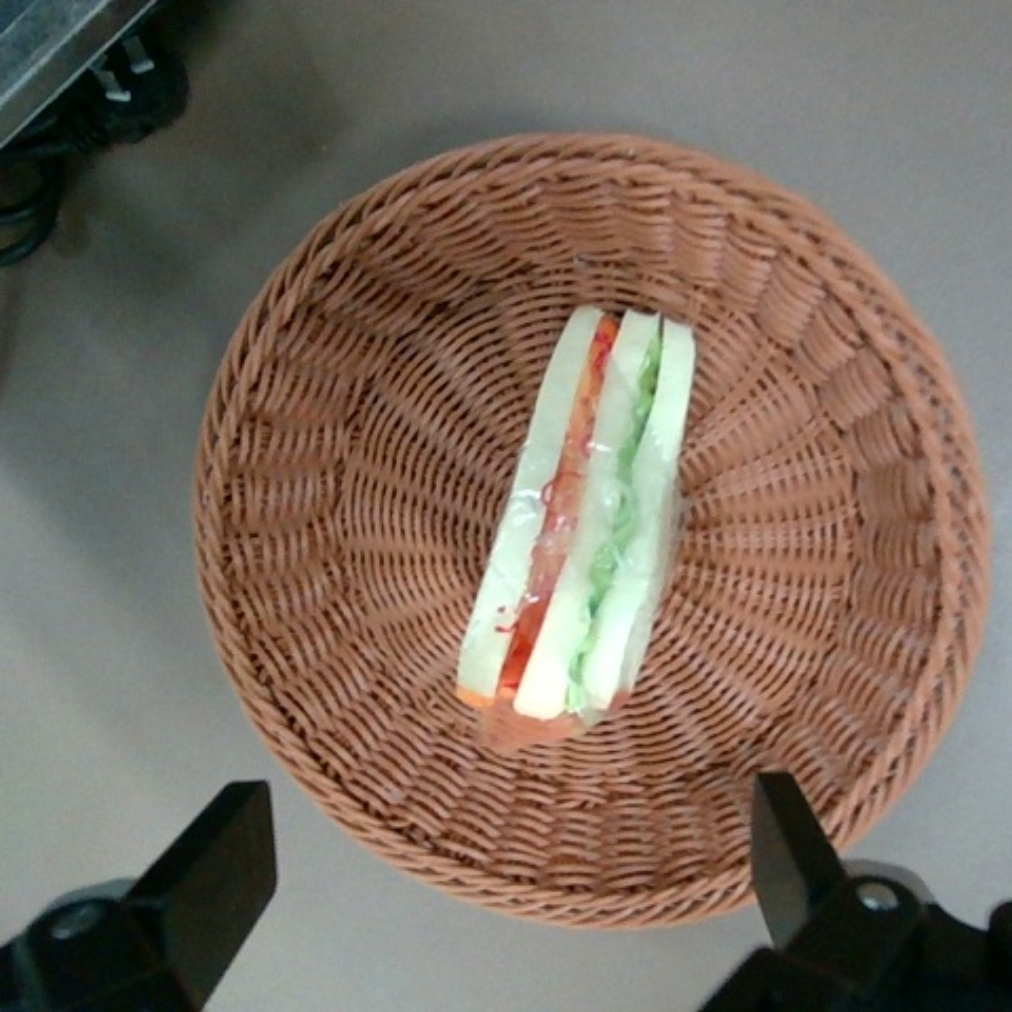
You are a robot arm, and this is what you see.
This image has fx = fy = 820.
The span of the basket at (831, 528) from edge to edge is 291 millimetres.
In this image, the depth of the sandwich at (578, 519) is roughly 250 millimetres.
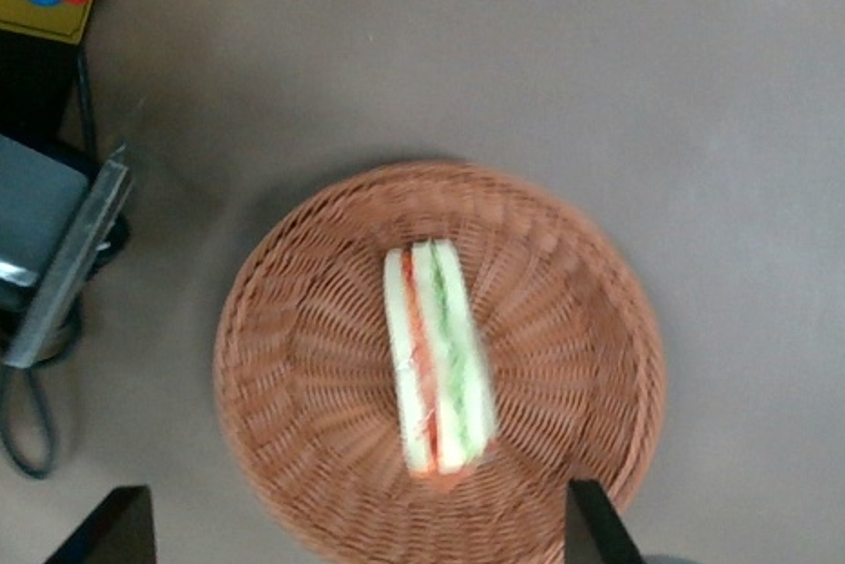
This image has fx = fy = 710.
The span of the layered sandwich at (436, 358) from edge to edge is 56 millimetres.
In this image, the depth of the basket at (305, 434) is roughly 511 millimetres.
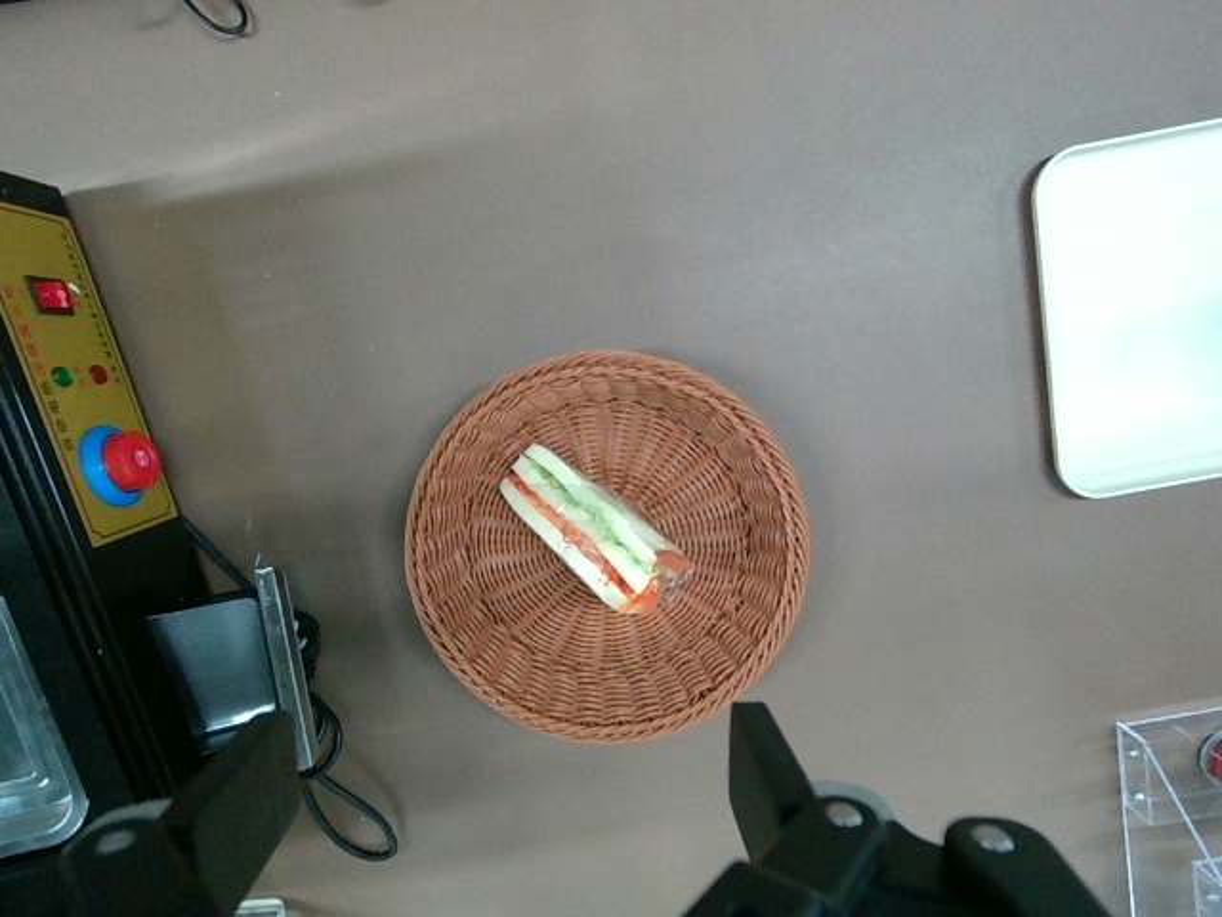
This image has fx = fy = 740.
The span of the sandwich at (592, 530) from edge to edge is 56 millimetres.
In this image, the depth of the round reddish-brown basket at (478, 650) is roughly 565 millimetres.
